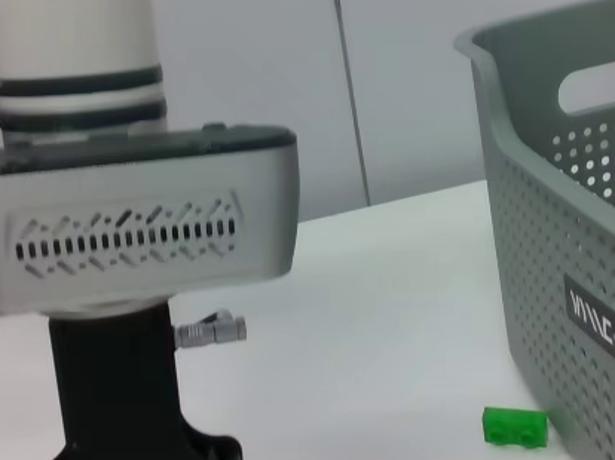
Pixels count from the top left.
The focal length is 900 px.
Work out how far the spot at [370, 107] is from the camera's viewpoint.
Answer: 75.6 cm
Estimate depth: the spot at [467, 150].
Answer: 78.2 cm
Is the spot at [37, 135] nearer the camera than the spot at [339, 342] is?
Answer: yes
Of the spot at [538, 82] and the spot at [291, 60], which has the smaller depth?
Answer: the spot at [538, 82]
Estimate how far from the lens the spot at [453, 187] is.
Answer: 76.7 cm
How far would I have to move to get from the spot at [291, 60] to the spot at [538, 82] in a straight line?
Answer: 28.9 cm
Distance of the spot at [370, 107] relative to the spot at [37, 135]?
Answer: 47.3 cm
